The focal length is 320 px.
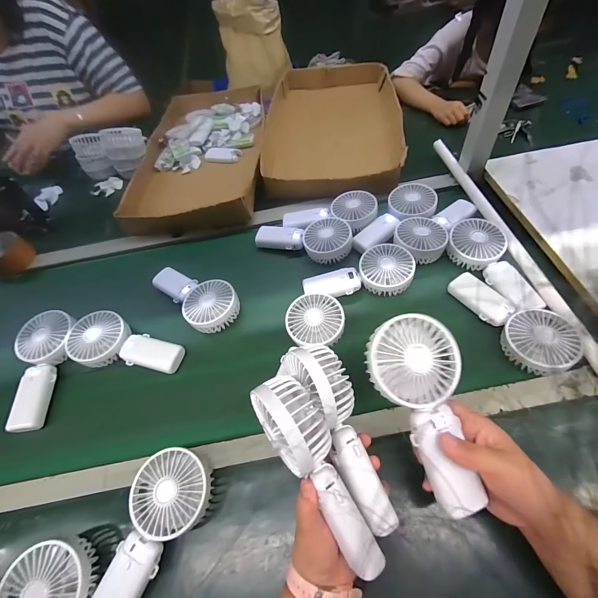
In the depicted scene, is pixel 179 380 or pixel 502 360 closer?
pixel 502 360

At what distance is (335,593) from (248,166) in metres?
0.742

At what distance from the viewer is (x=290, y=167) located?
66.3 centimetres

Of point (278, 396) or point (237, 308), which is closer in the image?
point (278, 396)

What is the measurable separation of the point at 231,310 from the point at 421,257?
12.90 inches

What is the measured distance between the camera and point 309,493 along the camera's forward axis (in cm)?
28.9

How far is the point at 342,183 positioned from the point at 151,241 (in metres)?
0.416

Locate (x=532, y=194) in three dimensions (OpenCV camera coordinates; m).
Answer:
(0.423, -0.189, 0.559)

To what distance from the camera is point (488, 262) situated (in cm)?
49.9

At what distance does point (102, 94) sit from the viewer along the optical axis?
0.876 m

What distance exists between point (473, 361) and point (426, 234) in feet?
0.716

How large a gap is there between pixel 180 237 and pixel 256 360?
12.30 inches

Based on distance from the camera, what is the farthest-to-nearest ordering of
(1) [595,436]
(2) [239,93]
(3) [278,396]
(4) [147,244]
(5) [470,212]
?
1. (2) [239,93]
2. (4) [147,244]
3. (5) [470,212]
4. (1) [595,436]
5. (3) [278,396]

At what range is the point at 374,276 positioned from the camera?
1.660ft

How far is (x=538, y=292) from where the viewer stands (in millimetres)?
464

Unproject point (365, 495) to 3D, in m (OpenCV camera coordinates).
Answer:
(0.061, 0.180, 0.293)

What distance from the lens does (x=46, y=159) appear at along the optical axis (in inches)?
31.95

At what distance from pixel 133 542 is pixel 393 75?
3.459 feet

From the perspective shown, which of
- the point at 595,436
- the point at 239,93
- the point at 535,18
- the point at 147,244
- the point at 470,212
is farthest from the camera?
the point at 239,93

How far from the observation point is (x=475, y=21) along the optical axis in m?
0.699

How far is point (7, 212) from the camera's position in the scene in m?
0.667

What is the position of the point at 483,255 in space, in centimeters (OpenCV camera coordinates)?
(29.5, -7.0, 49.9)

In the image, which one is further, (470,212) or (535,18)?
(470,212)
